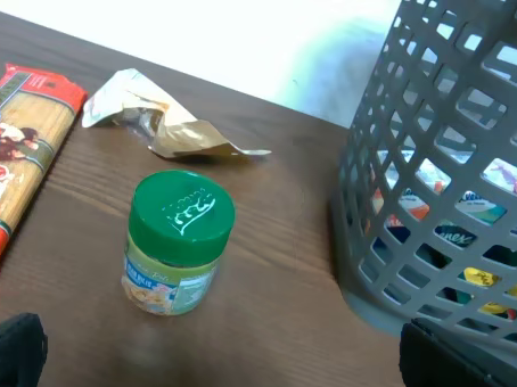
Question: Out of the beige wrapper and the green-lidded jar, which is closer in?
Answer: green-lidded jar

Question: is the green-lidded jar thinner than 5 inches across
Write 1 for yes and 0 for no.
Answer: 1

Question: Along whichever side is longest, how long is the green-lidded jar (inches)?
Answer: 4.0

Question: dist the beige wrapper at pixel (130, 103) to the green-lidded jar at pixel (182, 210) (inches)?
Answer: 8.9

